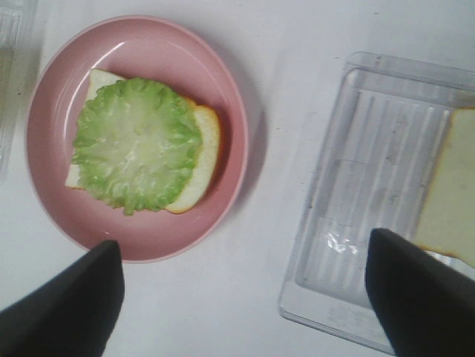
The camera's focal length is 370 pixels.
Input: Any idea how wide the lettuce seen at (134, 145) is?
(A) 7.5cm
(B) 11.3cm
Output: B
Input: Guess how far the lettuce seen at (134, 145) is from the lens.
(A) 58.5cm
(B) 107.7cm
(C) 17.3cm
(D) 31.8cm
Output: D
